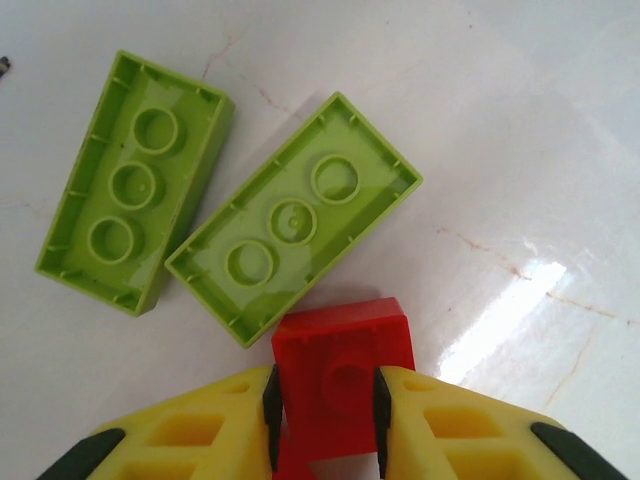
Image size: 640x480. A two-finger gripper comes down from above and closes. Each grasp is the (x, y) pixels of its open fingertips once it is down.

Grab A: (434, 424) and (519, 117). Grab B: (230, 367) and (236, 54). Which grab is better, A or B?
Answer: B

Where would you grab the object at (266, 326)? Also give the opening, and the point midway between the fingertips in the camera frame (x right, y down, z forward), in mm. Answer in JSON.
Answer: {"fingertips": [[204, 361], [265, 66]], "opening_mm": 86, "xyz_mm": [-25, -6, 112]}

